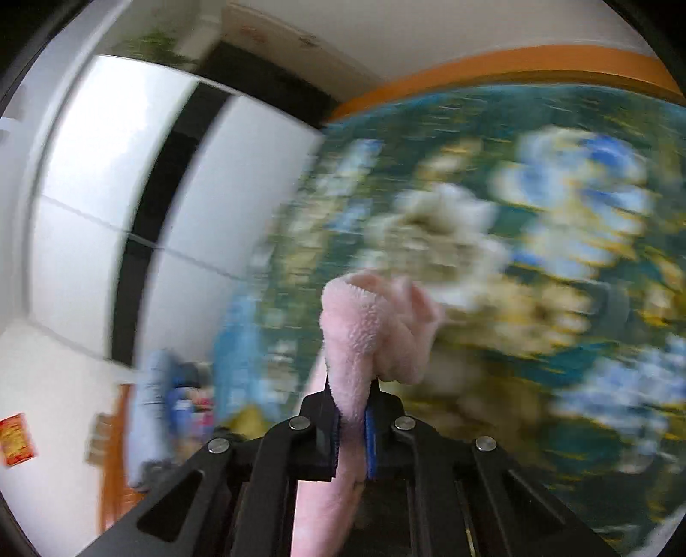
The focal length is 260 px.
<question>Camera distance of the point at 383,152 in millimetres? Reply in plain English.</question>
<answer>Around 569 millimetres.</answer>
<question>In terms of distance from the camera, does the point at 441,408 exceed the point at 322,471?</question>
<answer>Yep</answer>
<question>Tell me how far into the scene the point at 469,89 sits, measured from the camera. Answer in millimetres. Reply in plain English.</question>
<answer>Its depth is about 370 millimetres.</answer>
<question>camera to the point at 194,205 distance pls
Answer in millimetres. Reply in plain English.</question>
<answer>I'd estimate 1341 millimetres.</answer>
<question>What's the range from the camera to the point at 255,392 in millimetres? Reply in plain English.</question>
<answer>Estimated at 724 millimetres.</answer>
